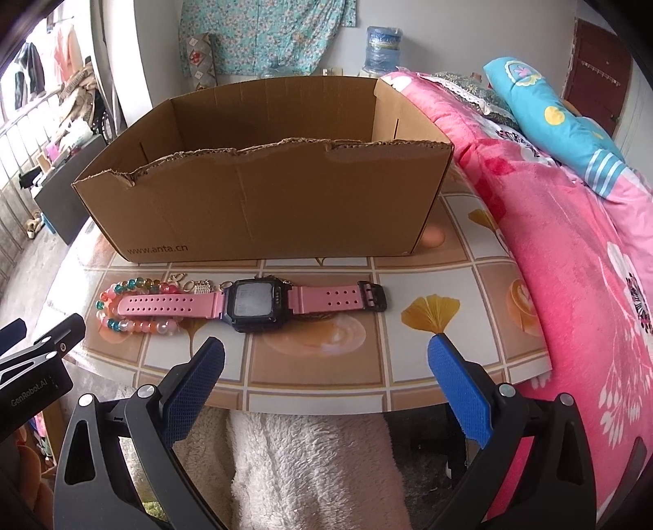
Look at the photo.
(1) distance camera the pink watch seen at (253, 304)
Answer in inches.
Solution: 6.9 in.
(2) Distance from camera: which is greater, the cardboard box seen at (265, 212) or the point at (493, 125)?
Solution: The point at (493, 125).
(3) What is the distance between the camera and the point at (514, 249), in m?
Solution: 0.222 m.
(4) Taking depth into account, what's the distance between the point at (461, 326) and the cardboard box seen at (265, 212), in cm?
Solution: 17.3 cm.
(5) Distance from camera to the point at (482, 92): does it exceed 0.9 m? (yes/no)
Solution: No.
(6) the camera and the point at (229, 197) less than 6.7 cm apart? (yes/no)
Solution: No.
